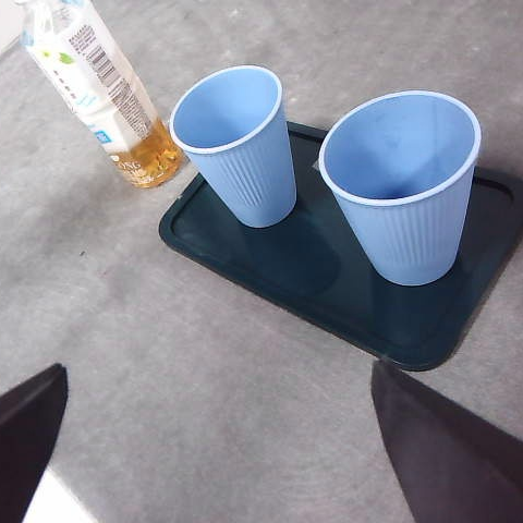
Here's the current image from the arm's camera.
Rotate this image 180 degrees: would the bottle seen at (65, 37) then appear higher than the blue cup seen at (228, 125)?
No.
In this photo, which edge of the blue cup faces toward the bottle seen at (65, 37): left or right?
Left.
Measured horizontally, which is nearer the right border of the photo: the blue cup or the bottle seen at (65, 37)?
The blue cup.
